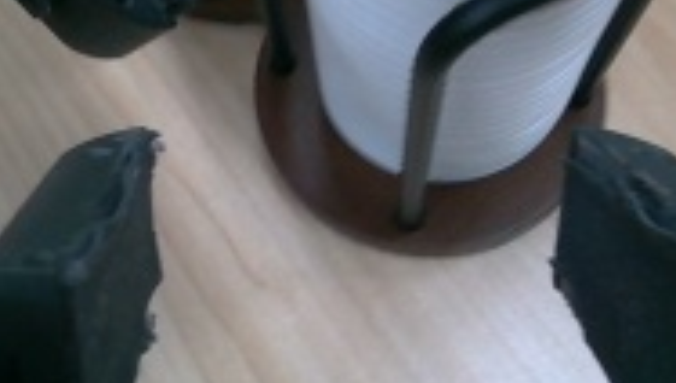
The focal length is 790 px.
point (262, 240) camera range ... 24.1 centimetres.
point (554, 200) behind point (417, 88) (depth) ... 9.0 centimetres.
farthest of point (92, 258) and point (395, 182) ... Point (395, 182).
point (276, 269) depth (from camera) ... 23.8 centimetres.
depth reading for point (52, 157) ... 25.5 centimetres.
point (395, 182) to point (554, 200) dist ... 4.6 centimetres.
